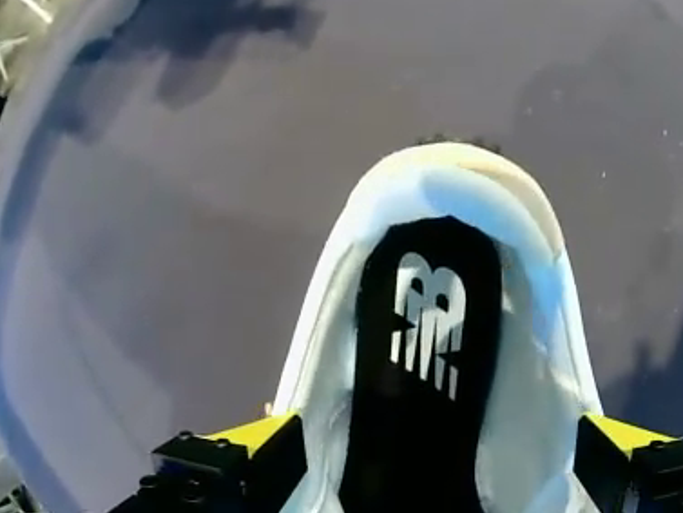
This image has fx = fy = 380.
Q: How do pixel x=162, y=24 and pixel x=165, y=185 compare, which is closer to the camera?
Options: pixel x=162, y=24 | pixel x=165, y=185
A: pixel x=165, y=185
Q: which one is more distant pixel x=301, y=38 or pixel x=671, y=296
Options: pixel x=301, y=38 | pixel x=671, y=296
A: pixel x=301, y=38
Q: Which of pixel x=144, y=156 and pixel x=645, y=122 is at the front, depth-wise?
Options: pixel x=645, y=122 | pixel x=144, y=156
A: pixel x=645, y=122
Q: What's the distance to pixel x=350, y=49 from the camera position?
Options: 23 centimetres | 35 centimetres
A: 23 centimetres
Q: How far would I have to move to get from pixel x=301, y=38 to pixel x=350, y=49 in a straight line?
Options: 7 centimetres | 4 centimetres
A: 4 centimetres
